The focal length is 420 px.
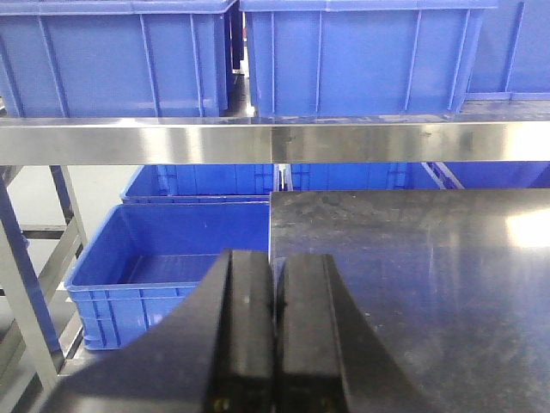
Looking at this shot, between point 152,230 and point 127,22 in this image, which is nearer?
point 127,22

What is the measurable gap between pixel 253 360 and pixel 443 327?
364 mm

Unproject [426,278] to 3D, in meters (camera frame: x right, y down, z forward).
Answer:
(0.171, 0.096, 0.450)

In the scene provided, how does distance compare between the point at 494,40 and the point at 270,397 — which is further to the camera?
the point at 494,40

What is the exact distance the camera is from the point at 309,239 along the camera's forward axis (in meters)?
0.518

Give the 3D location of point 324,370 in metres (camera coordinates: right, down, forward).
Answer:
(0.010, 0.031, 0.072)

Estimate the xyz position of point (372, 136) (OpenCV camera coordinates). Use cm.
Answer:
(15.0, -7.1, 58.7)

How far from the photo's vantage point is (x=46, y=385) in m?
0.860

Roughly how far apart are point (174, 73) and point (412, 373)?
47.2cm

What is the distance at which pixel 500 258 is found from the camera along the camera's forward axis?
0.477 meters

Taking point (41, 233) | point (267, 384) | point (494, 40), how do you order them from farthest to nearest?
point (41, 233)
point (494, 40)
point (267, 384)

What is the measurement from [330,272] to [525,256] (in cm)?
47.1

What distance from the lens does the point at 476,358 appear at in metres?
0.359

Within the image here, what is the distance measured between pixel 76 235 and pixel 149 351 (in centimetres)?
161.9

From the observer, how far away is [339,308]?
0.090 metres

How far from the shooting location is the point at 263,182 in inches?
57.84

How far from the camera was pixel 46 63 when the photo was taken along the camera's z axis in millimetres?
591

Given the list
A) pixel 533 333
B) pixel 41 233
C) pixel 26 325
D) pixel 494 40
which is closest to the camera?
pixel 533 333

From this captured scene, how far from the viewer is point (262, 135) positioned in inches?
23.28

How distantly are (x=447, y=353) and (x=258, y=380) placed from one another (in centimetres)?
34.6

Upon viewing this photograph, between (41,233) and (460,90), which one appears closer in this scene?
(460,90)

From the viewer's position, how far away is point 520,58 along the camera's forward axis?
69.2 centimetres

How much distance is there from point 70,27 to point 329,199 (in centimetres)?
42.1
